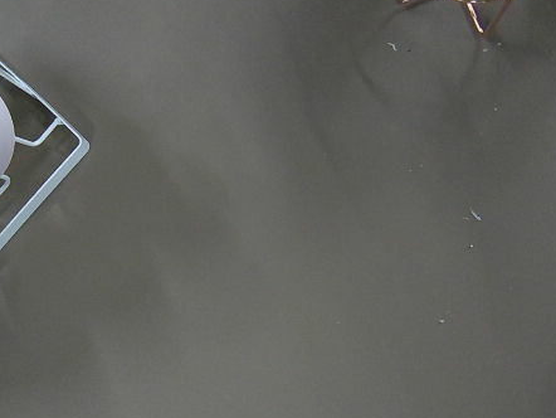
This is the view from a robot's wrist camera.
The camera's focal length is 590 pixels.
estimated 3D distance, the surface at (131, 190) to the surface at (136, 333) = 10.1 cm
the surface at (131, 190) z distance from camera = 41.6 cm
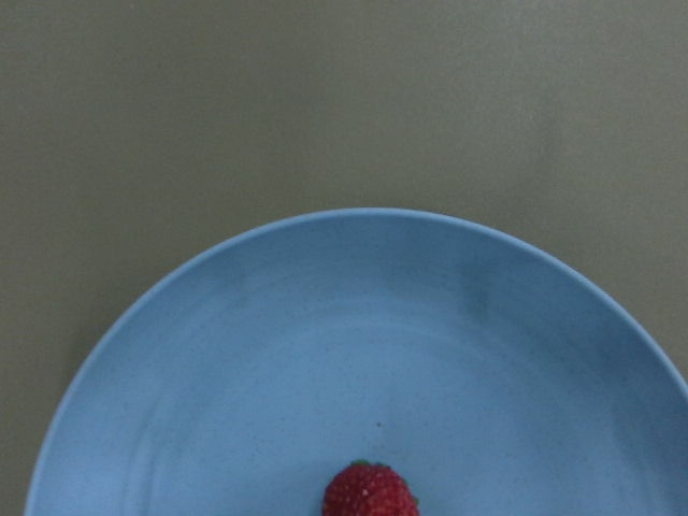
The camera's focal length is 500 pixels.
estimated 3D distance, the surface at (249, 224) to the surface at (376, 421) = 8.8 cm
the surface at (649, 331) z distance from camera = 18.1 cm
